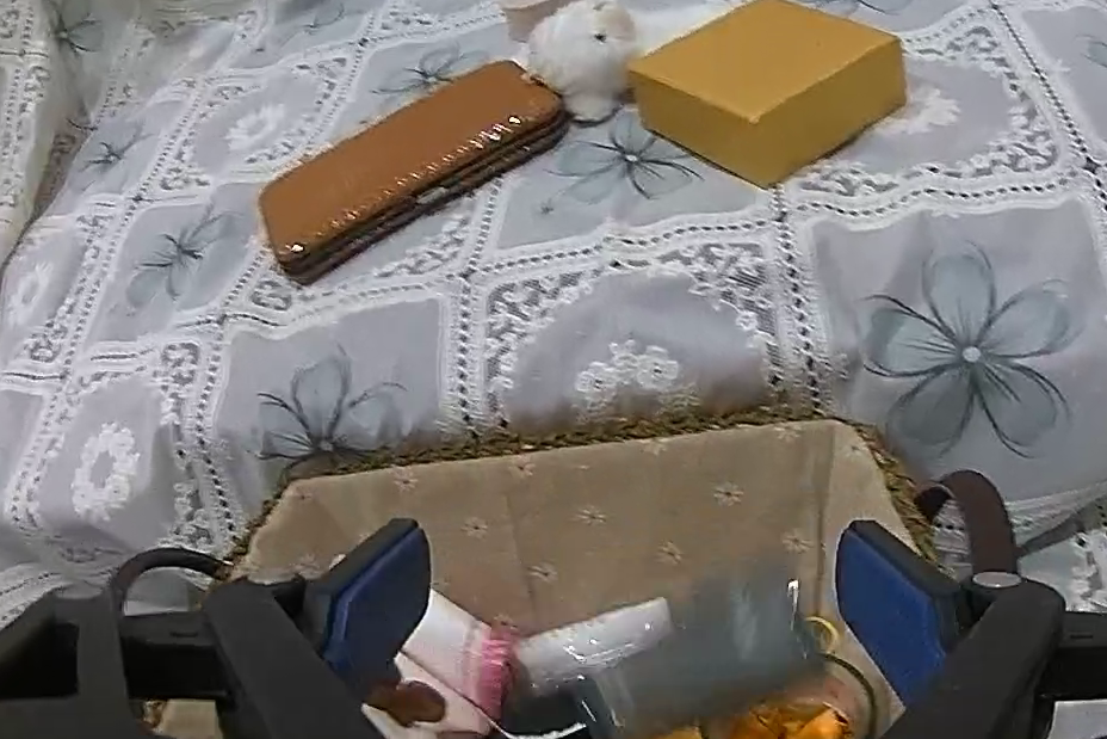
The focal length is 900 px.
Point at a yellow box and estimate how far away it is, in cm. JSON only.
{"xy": [765, 90], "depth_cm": 33.9}
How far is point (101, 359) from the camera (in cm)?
38.7
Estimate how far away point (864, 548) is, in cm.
12.7
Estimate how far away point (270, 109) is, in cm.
52.7
